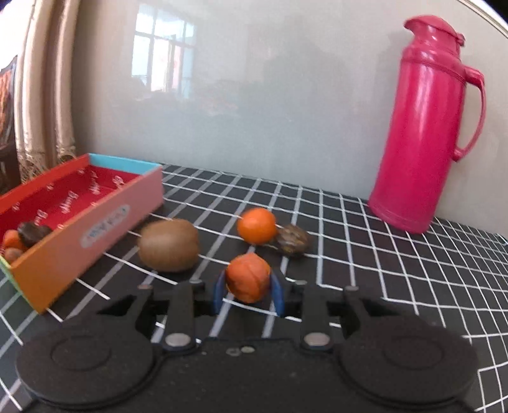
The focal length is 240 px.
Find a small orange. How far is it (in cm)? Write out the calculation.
Location: (256, 227)
Endpoints: (237, 229), (275, 223)
Apparent size = sqrt((275 - 237)^2 + (229 - 223)^2) = 38 px
Actual size: about 4.4 cm
Distance from the camera = focal length * actual size / apparent size = 240 * 4.4 / 38 = 27.8 cm
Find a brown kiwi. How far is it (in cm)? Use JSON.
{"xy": [168, 246], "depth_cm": 20.1}
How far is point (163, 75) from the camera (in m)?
0.438
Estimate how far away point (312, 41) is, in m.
0.345
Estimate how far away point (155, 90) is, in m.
0.459
